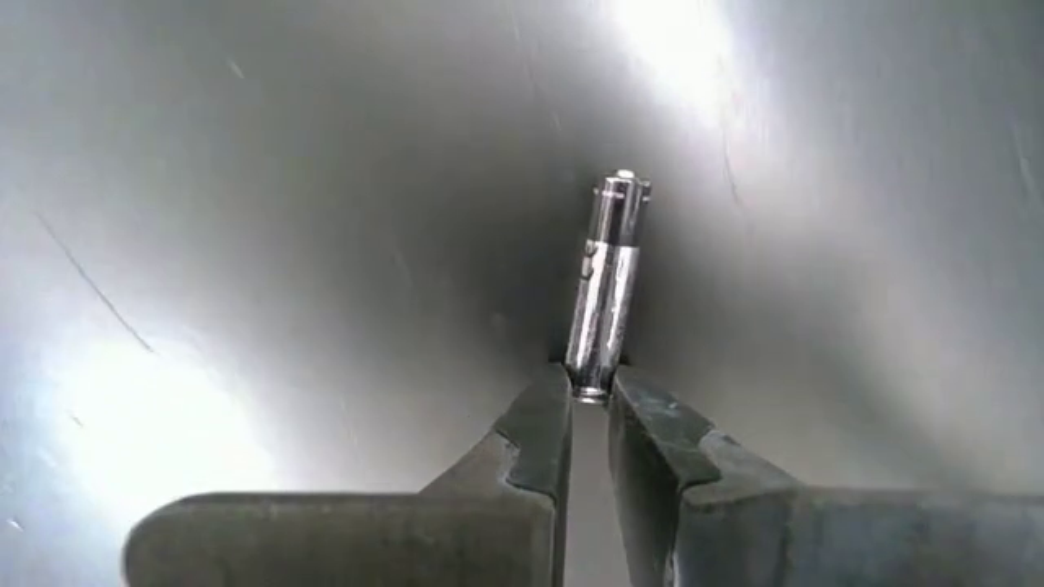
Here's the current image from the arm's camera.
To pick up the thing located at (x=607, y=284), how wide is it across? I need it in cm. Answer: 1.1
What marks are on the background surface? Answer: It has a few thin, dark scratches and small light nicks.
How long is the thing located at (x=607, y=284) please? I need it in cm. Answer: 4.7
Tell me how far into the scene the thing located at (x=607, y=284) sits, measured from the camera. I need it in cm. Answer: 10.3
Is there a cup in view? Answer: No, there is no cup in view.
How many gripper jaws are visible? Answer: Two.
